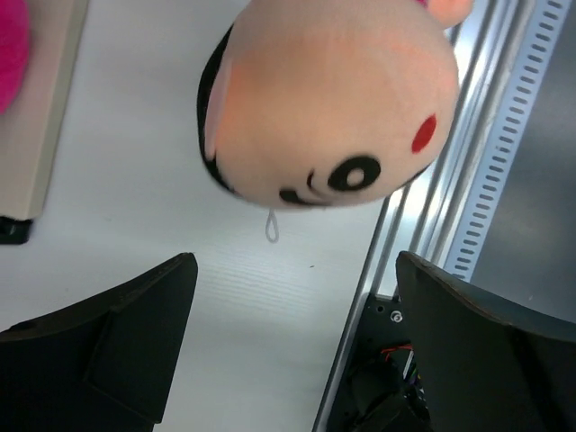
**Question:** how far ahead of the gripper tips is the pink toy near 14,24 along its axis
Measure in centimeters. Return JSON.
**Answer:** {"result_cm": 17.9}

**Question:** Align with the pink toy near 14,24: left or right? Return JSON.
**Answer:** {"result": "left"}

